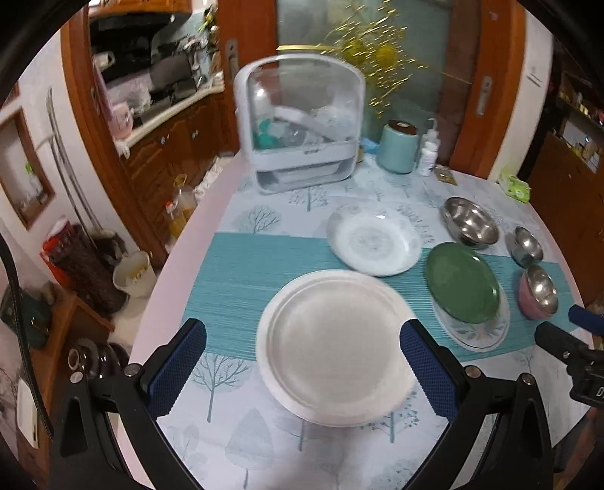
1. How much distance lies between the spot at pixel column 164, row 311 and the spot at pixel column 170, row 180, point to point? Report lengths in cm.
130.6 centimetres
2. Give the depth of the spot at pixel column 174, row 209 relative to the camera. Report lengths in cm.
132.3 centimetres
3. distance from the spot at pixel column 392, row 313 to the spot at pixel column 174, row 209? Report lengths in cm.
143.5 centimetres
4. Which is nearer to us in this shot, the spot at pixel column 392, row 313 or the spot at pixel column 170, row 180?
the spot at pixel column 392, row 313
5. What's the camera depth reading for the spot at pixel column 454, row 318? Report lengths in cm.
31.1 centimetres
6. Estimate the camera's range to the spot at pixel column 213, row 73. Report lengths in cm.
157.8 centimetres
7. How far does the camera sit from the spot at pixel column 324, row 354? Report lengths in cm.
28.9 centimetres
